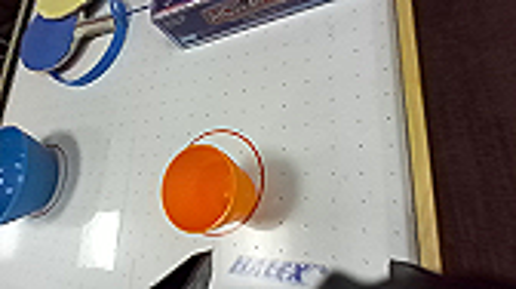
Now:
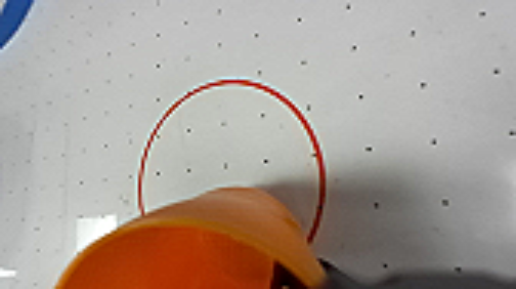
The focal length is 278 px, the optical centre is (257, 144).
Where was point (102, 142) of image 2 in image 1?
[154, 153]
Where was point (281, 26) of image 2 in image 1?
[254, 108]
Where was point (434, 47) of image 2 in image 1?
[313, 132]
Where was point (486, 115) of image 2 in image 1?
[325, 164]
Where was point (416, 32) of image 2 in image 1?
[308, 124]
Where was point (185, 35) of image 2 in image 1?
[208, 102]
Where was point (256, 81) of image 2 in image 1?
[239, 133]
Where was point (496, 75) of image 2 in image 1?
[331, 148]
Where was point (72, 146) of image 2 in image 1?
[135, 151]
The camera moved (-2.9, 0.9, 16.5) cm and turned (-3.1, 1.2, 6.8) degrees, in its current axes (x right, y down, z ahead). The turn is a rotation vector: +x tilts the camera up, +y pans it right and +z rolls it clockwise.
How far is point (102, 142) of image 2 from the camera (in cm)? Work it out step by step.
Match in image 1: (154, 153)
Lens distortion: small
Without the rotation = (154, 153) rotated by (3.1, -1.2, -6.8) degrees = (148, 151)
Disparity in x = 148 - 102 = 46 px
Pixels from centre = 148 - 257 = -109 px
Depth = (focal length * move right - pixels from centre * move ahead) / disparity = (278 * (-2.9) - (-109) * 16.5) / 46 = (-806.2 - (-1798.5)) / 46 = 992.3 / 46 = 21.6 cm
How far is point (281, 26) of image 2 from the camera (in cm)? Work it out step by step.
Match in image 1: (254, 108)
Lens distortion: small
Without the rotation = (254, 108) rotated by (3.1, -1.2, -6.8) degrees = (243, 94)
Disparity in y = 94 - 26 = 68 px
Pixels from centre = 94 - 144 = -50 px
Depth = (focal length * move down - pixels from centre * move ahead) / disparity = (278 * 0.9 - (-50) * 16.5) / 68 = (250.2 - (-825)) / 68 = 1075.2 / 68 = 15.8 cm
